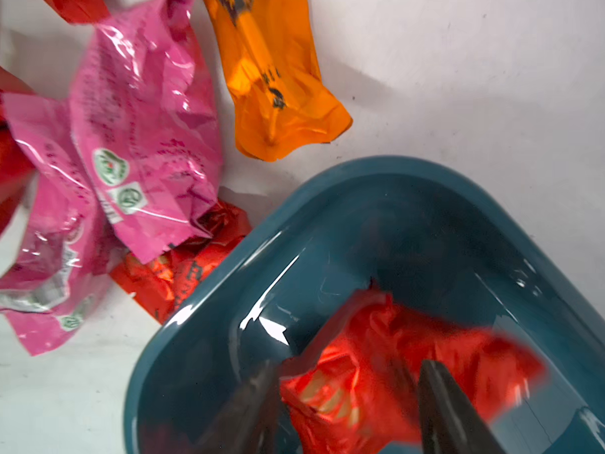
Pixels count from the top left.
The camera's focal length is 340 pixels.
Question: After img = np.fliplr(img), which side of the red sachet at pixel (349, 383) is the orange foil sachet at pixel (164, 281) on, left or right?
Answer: right

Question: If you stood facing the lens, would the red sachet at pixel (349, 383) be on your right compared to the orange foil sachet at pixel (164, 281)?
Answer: no

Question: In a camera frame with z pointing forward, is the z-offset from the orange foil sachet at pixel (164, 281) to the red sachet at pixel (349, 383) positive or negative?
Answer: negative

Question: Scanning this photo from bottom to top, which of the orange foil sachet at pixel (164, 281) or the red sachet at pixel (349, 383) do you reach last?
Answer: the orange foil sachet

